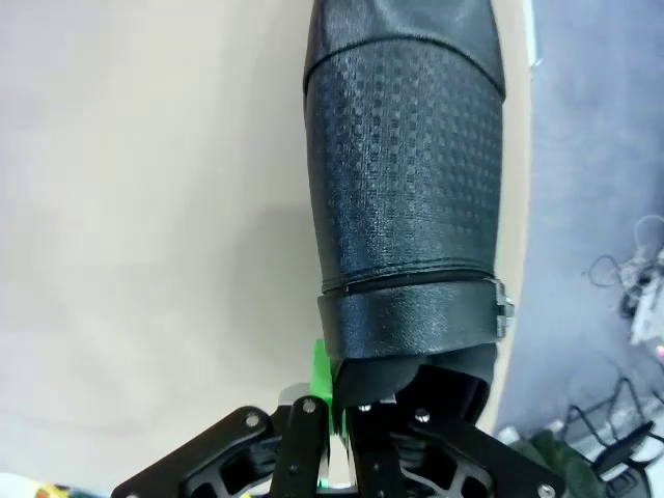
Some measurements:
**Question:** Let me know the depth of the point at (200, 32).
**Answer:** 5.5in.

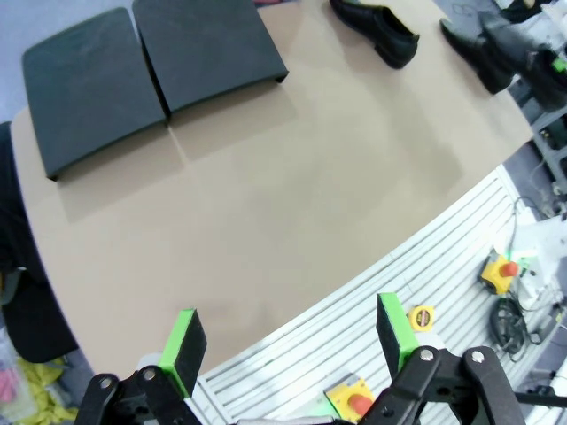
**Question:** Let me know the depth of the point at (52, 320).
**Answer:** 34.1in.

